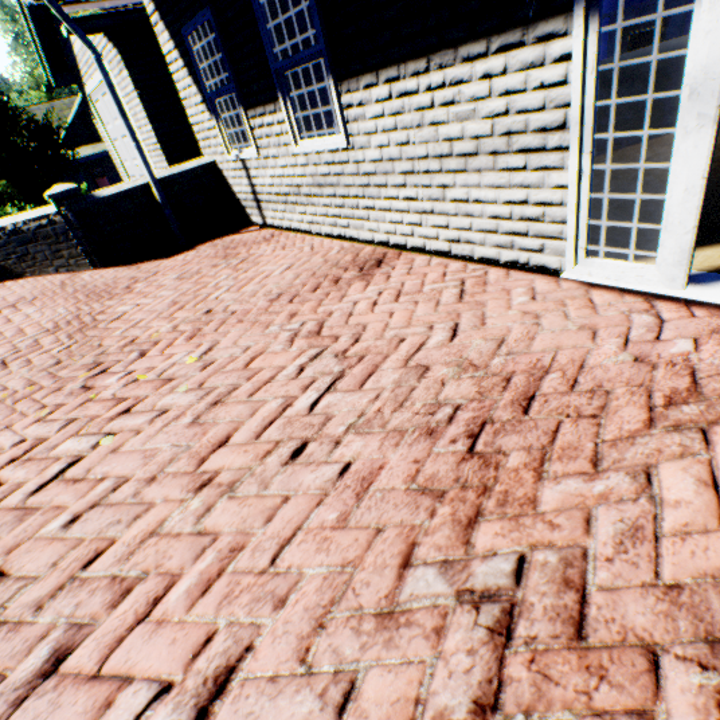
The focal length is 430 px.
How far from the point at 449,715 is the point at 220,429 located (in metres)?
1.82

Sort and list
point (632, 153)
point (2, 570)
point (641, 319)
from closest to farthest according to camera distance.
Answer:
1. point (2, 570)
2. point (641, 319)
3. point (632, 153)

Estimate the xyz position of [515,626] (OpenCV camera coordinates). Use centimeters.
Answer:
(49, 85, 136)

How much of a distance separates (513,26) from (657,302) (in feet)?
6.21

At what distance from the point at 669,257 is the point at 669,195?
344 millimetres

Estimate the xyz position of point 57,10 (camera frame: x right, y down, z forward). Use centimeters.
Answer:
(-364, -420, 516)

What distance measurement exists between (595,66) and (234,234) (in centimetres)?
546

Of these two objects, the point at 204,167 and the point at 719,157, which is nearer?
the point at 719,157

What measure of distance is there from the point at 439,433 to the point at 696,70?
6.89 feet

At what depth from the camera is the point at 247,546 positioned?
5.95 ft

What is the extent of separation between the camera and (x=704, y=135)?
2169mm

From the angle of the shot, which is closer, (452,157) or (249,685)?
(249,685)

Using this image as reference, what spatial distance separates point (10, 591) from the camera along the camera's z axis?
185 centimetres

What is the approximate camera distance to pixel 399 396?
8.09 feet

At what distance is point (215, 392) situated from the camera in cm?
290

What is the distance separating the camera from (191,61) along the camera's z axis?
5926 mm

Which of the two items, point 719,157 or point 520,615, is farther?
point 719,157

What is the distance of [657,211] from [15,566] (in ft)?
16.2

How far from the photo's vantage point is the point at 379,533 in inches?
68.6

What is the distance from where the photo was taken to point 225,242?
21.1 feet

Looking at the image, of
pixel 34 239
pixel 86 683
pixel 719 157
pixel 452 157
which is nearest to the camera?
pixel 86 683

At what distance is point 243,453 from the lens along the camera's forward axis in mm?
2322

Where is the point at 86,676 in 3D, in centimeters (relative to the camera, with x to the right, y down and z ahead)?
(-97, 112, 149)
